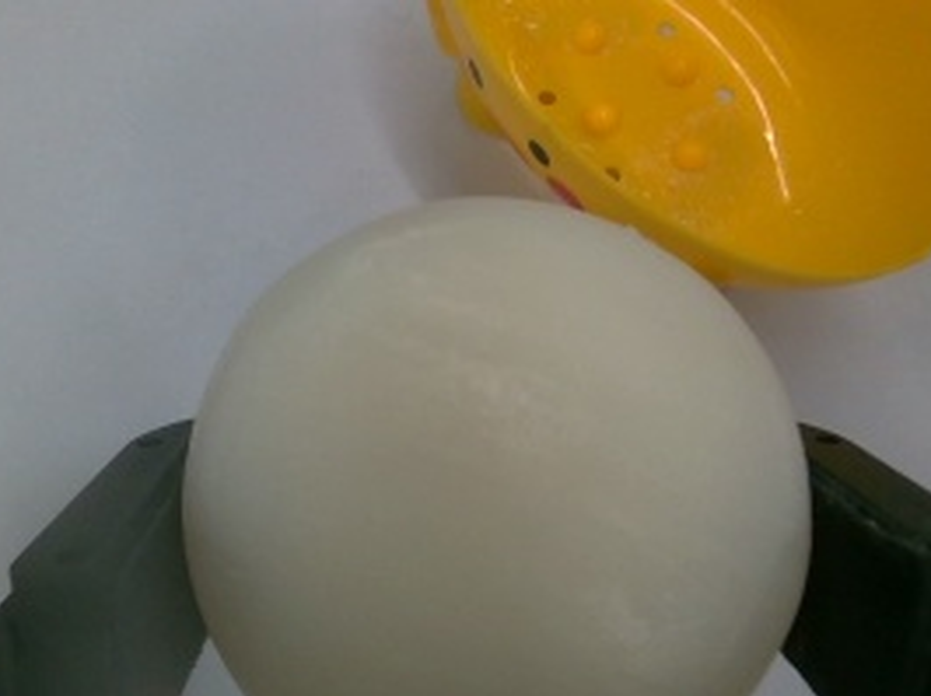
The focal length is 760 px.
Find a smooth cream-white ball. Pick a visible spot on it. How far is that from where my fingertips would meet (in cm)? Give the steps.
Where the fingertips would meet: pixel (472, 463), depth ≈ 11.2 cm
Smooth cream-white ball: pixel (498, 491), depth ≈ 6.7 cm
Ahead = object depth − fingertip depth = 6.7 − 11.2 = -4.5 cm
Right of the fingertips ≈ -0.1 cm
Down from the fingertips ≈ 0.0 cm
Straight-line distance = √(ahead² + right² + down²) = √((-4.5)² + (-0.1)² + 0.0²) = 4.5 cm
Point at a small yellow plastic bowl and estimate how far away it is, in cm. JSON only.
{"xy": [754, 127], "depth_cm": 17.0}
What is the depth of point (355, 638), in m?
0.070
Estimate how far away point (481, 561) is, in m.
0.068
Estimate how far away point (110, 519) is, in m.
0.074
